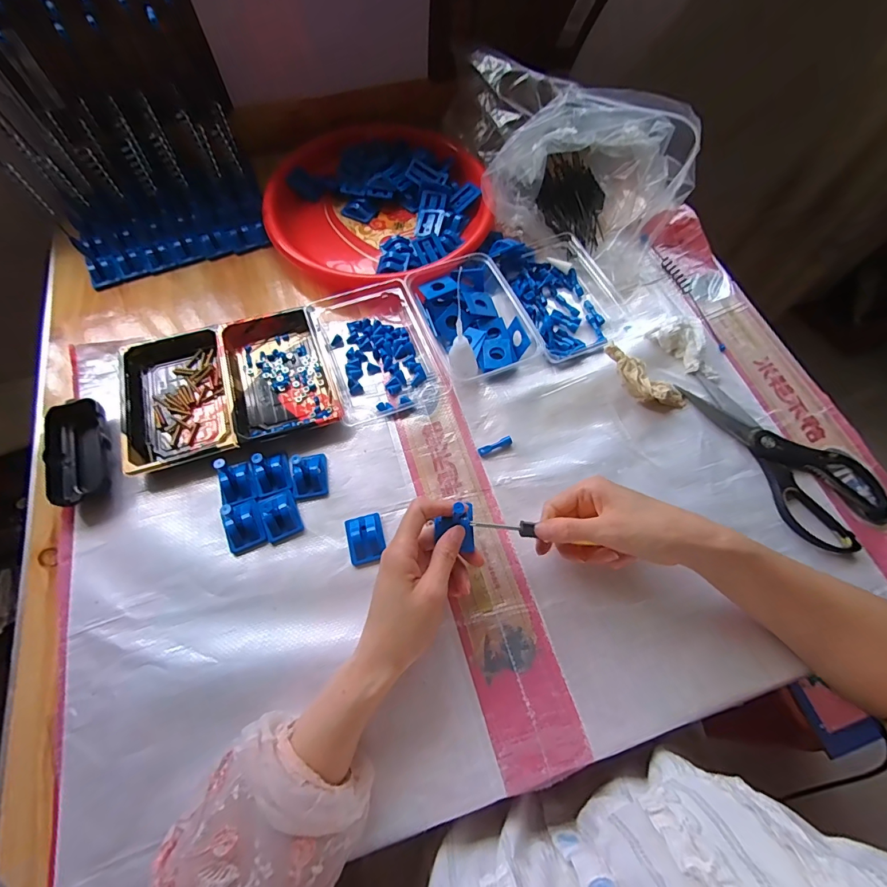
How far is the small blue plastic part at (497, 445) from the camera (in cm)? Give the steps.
Opposite edges: (478, 454), (512, 440)
Physical size ≈ 3.8 cm
Apparent size = √((512 - 478)² + (454 - 440)²) = 37 px
Focal length ≈ 420 px
Depth = focal length × physical size / apparent size = 420 × 3.8 / 37 = 43.1 cm
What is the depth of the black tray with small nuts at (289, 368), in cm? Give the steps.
Opposite edges: (262, 317), (291, 432)
Physical size ≈ 13.1 cm
Apparent size = √((291 - 262)² + (432 - 317)²) = 119 px
Depth = focal length × physical size / apparent size = 420 × 13.1 / 119 = 46.2 cm
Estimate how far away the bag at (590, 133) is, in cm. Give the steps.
Opposite edges: (471, 141), (701, 141)
Physical size ≈ 29.5 cm
Apparent size = 701 - 471 = 230 px
Depth = focal length × physical size / apparent size = 420 × 29.5 / 230 = 53.9 cm
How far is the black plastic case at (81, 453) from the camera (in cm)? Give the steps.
Opposite edges: (74, 400), (74, 506)
Physical size ≈ 10.7 cm
Apparent size = 506 - 400 = 106 px
Depth = focal length × physical size / apparent size = 420 × 10.7 / 106 = 42.4 cm
